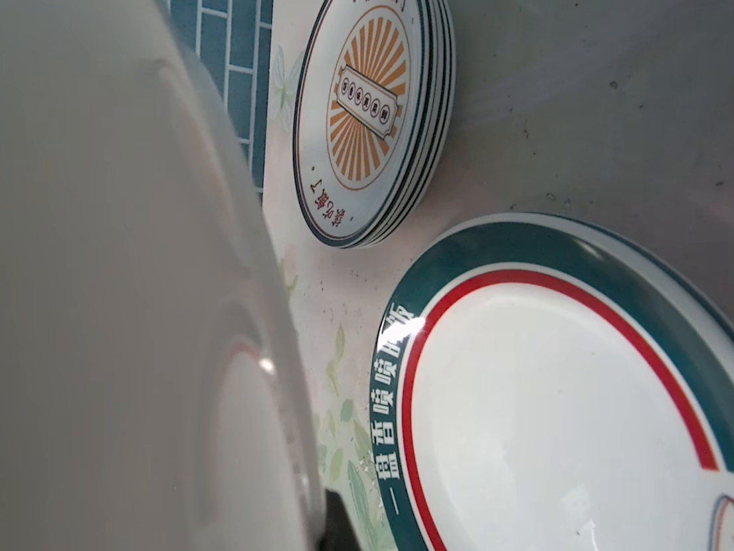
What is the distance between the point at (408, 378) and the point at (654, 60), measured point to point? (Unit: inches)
7 inches

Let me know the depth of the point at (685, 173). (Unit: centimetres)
18 centimetres

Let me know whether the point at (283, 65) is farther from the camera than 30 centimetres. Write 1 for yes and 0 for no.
1

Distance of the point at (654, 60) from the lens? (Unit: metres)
0.19 metres

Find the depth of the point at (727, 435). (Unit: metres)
0.15 metres

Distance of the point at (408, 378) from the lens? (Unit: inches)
10 inches

